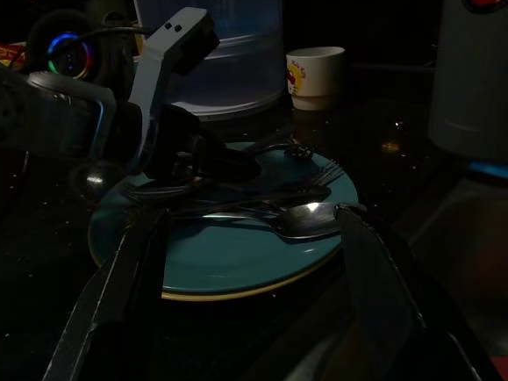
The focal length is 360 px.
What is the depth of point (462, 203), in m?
0.346
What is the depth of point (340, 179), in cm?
30.3
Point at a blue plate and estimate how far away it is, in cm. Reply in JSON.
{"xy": [218, 260], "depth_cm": 25.4}
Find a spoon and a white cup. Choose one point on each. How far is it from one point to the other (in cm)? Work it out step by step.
Spoon: at (311, 220), depth ≈ 25.2 cm
White cup: at (316, 68), depth ≈ 50.4 cm
Gap across the image ≈ 19.0 cm
Depth gap = 50.4 − 25.2 = 25.2 cm
Straight-line distance = √(gap across the image² + depth gap²) = √(19.0² + 25.2²) = 31.6 cm
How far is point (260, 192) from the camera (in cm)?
31.6
